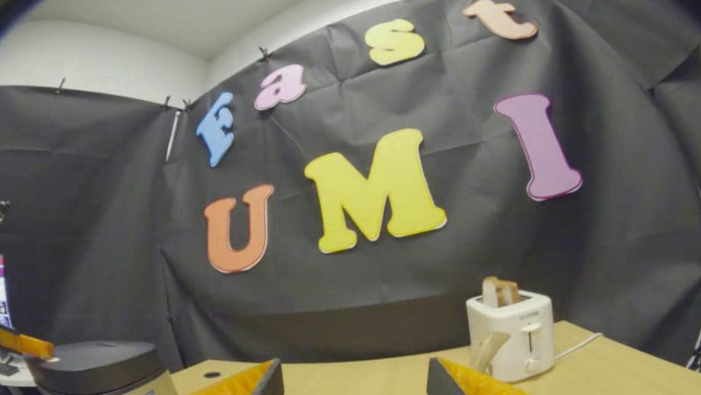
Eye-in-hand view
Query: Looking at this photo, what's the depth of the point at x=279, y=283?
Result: 0.825m.
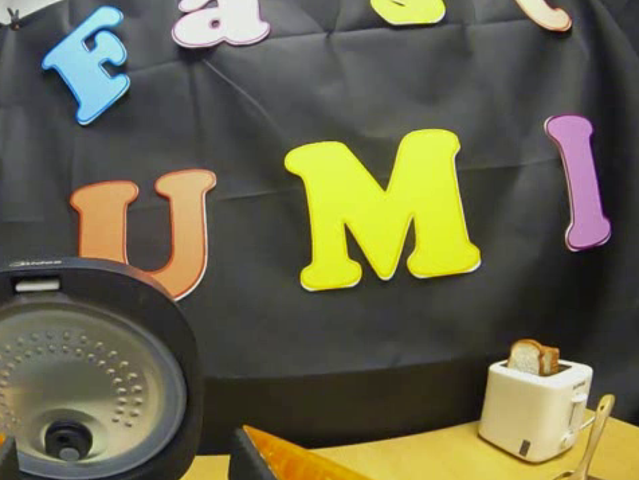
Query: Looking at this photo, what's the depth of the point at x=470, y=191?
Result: 0.770m.
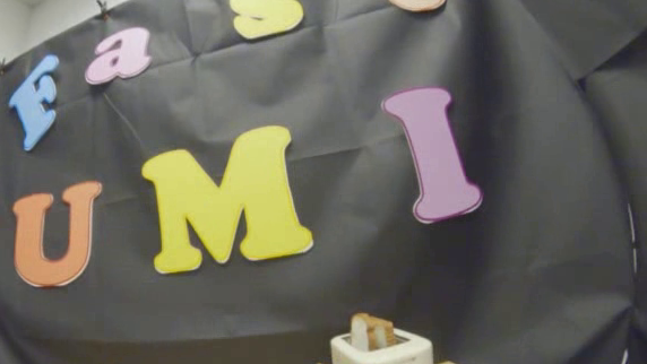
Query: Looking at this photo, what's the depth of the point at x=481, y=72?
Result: 0.775m.
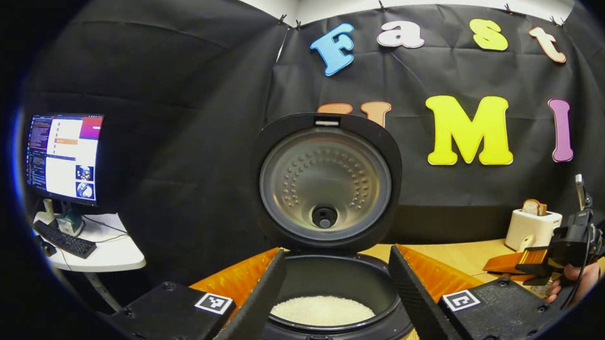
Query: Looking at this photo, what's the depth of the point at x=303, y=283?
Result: 0.302m.
